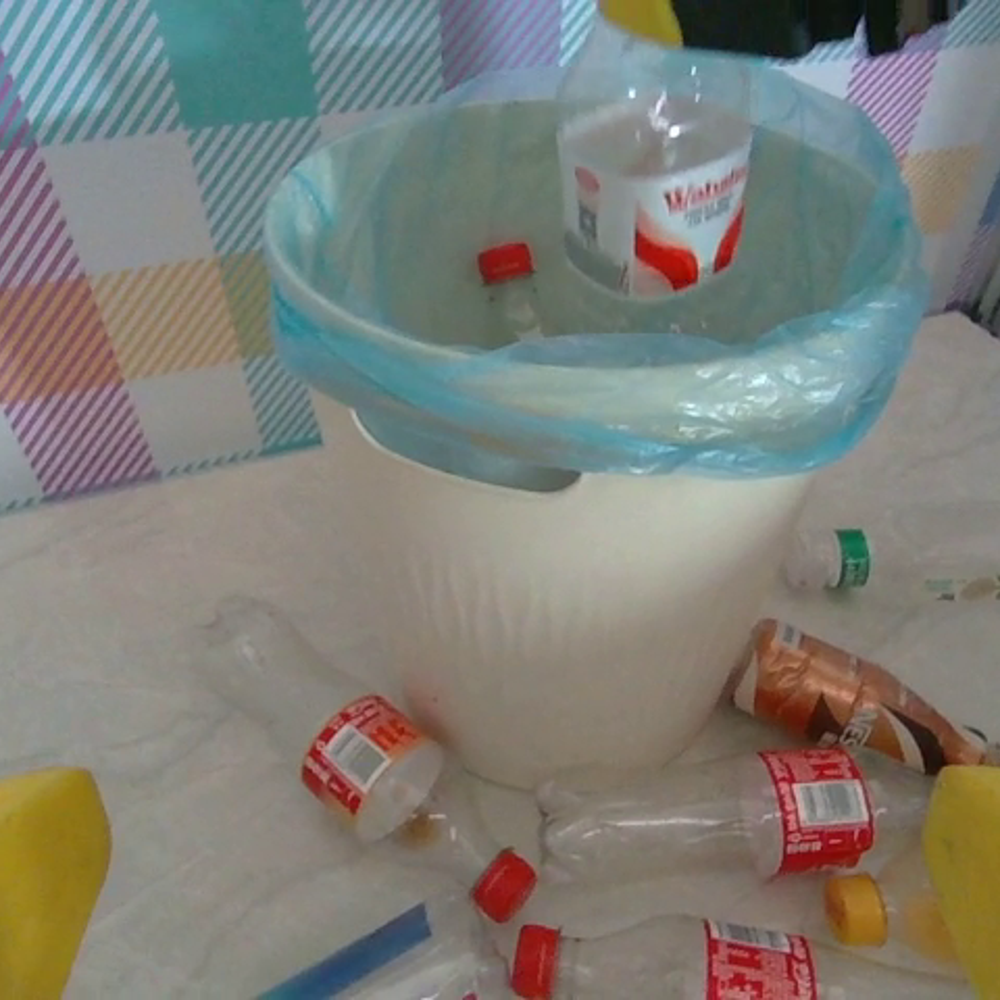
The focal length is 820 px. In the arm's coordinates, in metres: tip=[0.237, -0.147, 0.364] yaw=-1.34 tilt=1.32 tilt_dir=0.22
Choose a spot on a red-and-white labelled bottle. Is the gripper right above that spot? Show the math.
Red-and-white labelled bottle: pixel (657, 178)
Going straight down, the gripper lands: below the image
Gap right in the image ≈ 0.052 m
Gap up in the image ≈ 0.244 m
Image right, in the arm's axes = (cos(yaw), sin(yaw)) = (cos(-1.34), sin(-1.34)) = (0.229, -0.973)
Image up, in the arm's axes = (-sin(yaw), cos(yaw)) = (0.973, 0.229)
Move = gap right · image right + gap up · image up = 0.052 · (0.229, -0.973) + 0.244 · (0.973, 0.229) = (0.249, 0.005) m
Target = tip + move = (0.237, -0.147) + (0.249, 0.005) = (0.486, -0.142) m
Length of the move = √(0.249² + 0.005²) = 0.249 m
Lined up (within 0.02 m)? 0.249 ≥ 0.02, so no
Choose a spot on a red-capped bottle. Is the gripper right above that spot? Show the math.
Red-capped bottle: pixel (507, 263)
Going straight down, the gripper lands: below the image
Gap right in the image ≈ 0.003 m
Gap up in the image ≈ 0.384 m
Image right, in the arm's axes = (cos(yaw), sin(yaw)) = (cos(-1.34), sin(-1.34)) = (0.229, -0.973)
Image up, in the arm's axes = (-sin(yaw), cos(yaw)) = (0.973, 0.229)
Move = gap right · image right + gap up · image up = 0.003 · (0.229, -0.973) + 0.384 · (0.973, 0.229) = (0.374, 0.085) m
Target = tip + move = (0.237, -0.147) + (0.374, 0.085) = (0.611, -0.062) m
Length of the move = √(0.374² + 0.085²) = 0.384 m
Lined up (within 0.02 m)? 0.384 ≥ 0.02, so no
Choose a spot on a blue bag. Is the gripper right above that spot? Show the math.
Blue bag: pixel (771, 386)
Going straight down, the gripper lands: below the image
Gap right in the image ≈ 0.084 m
Gap up in the image ≈ 0.171 m
Image right, in the arm's axes = (cos(yaw), sin(yaw)) = (cos(-1.34), sin(-1.34)) = (0.229, -0.973)
Image up, in the arm's axes = (-sin(yaw), cos(yaw)) = (0.973, 0.229)
Move = gap right · image right + gap up · image up = 0.084 · (0.229, -0.973) + 0.171 · (0.973, 0.229) = (0.186, -0.043) m
Target = tip + move = (0.237, -0.147) + (0.186, -0.043) = (0.423, -0.190) m
Length of the move = √(0.186² + (-0.043)²) = 0.191 m
Lined up (within 0.02 m)? 0.191 ≥ 0.02, so no
